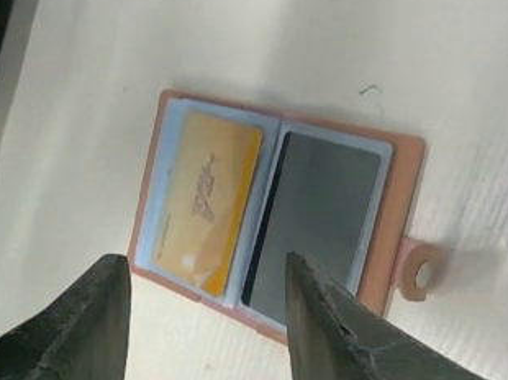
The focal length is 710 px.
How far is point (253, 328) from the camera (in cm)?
34.4
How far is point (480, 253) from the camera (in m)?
0.272
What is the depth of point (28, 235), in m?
0.484
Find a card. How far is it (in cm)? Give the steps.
Location: (217, 151)
Edge pixels: (185, 282), (226, 120)
Size in the image = √((226 − 185)² + (282 − 120)²) = 167 px
True size ≈ 8.6 cm
Distance from the camera = focal length × true size / size in the image = 710 × 8.6 / 167 = 36.6 cm
